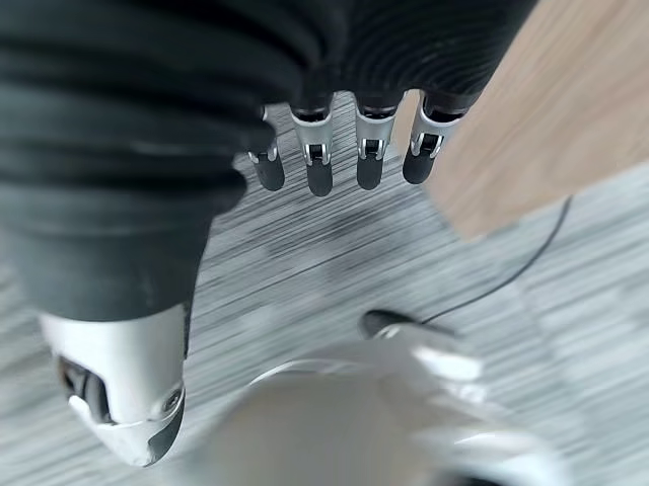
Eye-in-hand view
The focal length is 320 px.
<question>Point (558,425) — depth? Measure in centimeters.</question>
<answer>roughly 55.4 centimeters</answer>
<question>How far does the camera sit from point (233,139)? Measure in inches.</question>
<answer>roughly 2.5 inches</answer>
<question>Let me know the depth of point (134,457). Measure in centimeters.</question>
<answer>roughly 9.5 centimeters</answer>
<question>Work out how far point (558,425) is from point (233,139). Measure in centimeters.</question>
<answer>roughly 73.7 centimeters</answer>
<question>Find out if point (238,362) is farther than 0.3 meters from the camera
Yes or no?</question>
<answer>yes</answer>
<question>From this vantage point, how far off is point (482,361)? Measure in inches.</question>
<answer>roughly 22.4 inches</answer>
